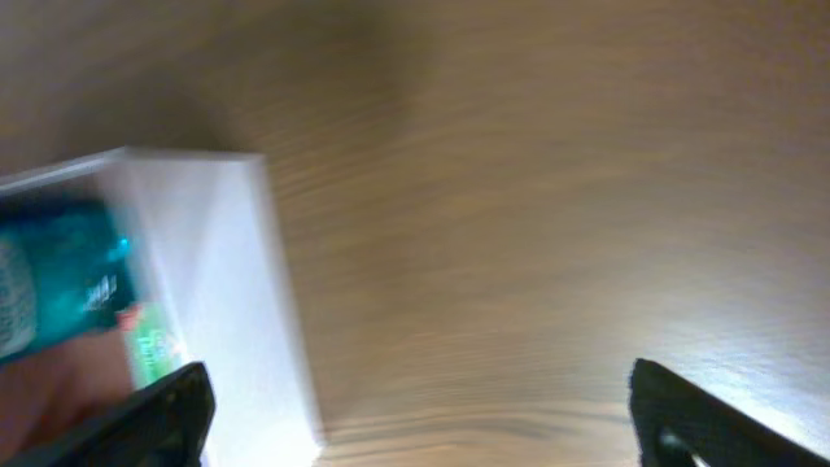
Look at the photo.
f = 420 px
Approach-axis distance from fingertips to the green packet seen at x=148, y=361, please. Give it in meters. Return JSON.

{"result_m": 0.135}

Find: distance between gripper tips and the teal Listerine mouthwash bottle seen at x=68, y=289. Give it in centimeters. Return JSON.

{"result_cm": 24.5}

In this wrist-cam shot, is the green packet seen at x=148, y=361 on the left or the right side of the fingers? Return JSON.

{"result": "left"}

